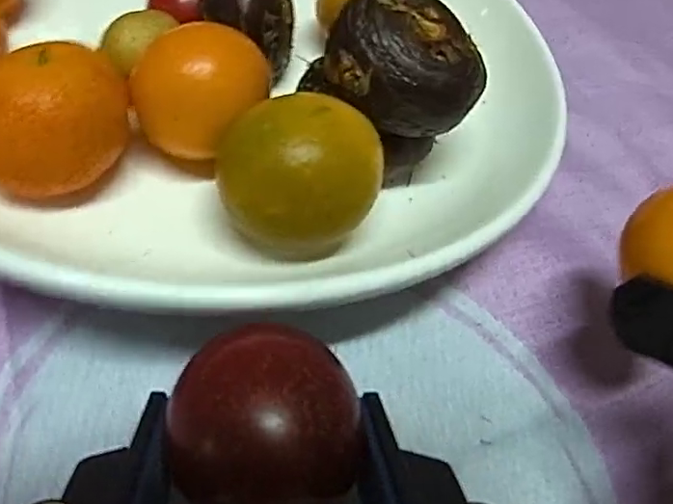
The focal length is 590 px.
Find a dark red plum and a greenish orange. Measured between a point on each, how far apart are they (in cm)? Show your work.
Dark red plum: at (262, 423), depth: about 9.5 cm
Greenish orange: at (298, 177), depth: about 12.9 cm
Offset across the image: about 4.5 cm
Depth offset = 12.9 - 9.5 = 3.4 cm
Straight-line distance = sqrt(offset across the image^2 + depth offset^2) = sqrt(4.5^2 + 3.4^2) = 5.6 cm
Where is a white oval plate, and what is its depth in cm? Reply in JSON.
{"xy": [513, 185], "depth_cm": 15.3}
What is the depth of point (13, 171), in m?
0.134
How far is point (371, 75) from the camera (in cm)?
14.1
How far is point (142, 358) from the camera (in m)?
0.136
